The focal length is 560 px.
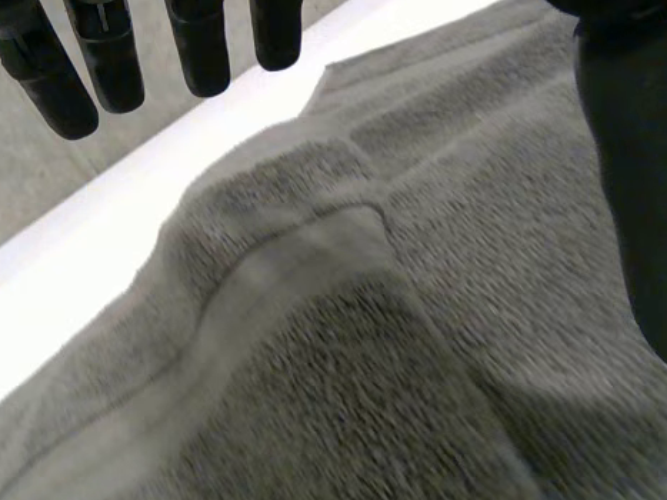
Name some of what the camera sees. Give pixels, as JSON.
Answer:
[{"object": "towel", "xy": [306, 257]}]

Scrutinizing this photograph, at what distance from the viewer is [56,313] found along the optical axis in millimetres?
380

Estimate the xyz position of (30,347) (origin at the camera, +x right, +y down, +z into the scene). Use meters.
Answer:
(-0.200, 0.065, 0.353)

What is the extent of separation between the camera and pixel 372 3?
0.75 m

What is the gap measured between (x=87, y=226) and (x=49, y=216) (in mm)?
130

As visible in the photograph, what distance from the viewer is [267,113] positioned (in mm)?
546

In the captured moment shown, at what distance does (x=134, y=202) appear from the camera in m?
0.50

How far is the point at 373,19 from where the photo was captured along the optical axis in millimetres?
670

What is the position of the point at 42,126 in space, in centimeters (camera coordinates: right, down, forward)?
(-32.7, -13.9, 61.2)

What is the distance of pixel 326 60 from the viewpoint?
2.018ft

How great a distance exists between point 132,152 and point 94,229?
0.21 m

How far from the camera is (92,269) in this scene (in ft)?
1.37

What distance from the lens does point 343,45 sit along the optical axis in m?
0.63

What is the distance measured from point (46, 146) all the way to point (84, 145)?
0.04m
